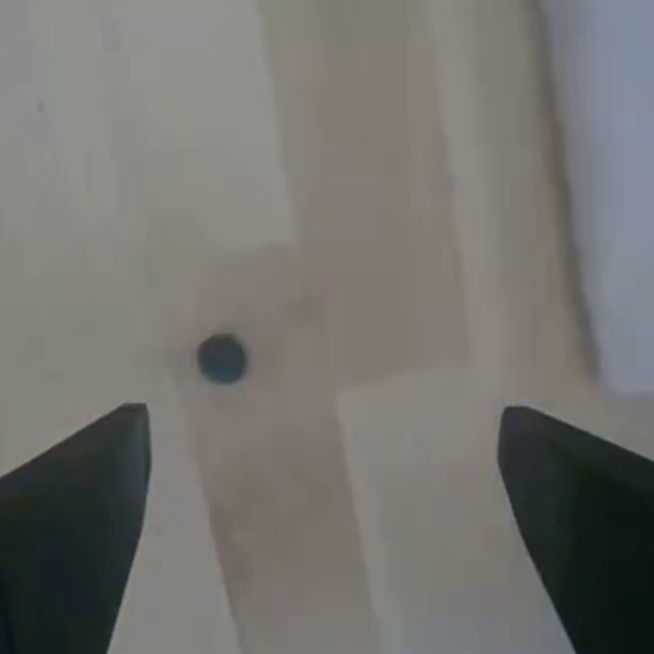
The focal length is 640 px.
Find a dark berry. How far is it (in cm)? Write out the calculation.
Position in the image: (224, 358)
Edge pixels: (210, 336), (233, 382)
Apparent size = √((233 − 210)² + (382 − 336)²) = 51 px
Physical size ≈ 1.6 cm
Distance from the camera = focal length × physical size / apparent size = 640 × 1.6 / 51 = 20.1 cm
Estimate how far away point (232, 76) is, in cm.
18.6
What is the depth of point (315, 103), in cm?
19.0
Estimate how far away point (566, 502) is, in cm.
8.6
